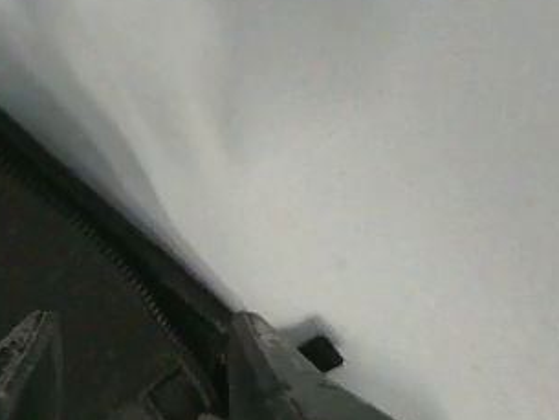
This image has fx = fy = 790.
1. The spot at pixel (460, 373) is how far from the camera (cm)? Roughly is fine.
17 cm
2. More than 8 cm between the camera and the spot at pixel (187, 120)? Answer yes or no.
Yes
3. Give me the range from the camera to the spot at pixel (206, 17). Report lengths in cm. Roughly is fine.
16 cm
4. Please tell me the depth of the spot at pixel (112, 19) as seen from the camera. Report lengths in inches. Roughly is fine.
6 in
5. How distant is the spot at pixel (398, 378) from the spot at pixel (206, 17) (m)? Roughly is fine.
0.09 m
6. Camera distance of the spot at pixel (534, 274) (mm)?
162 mm
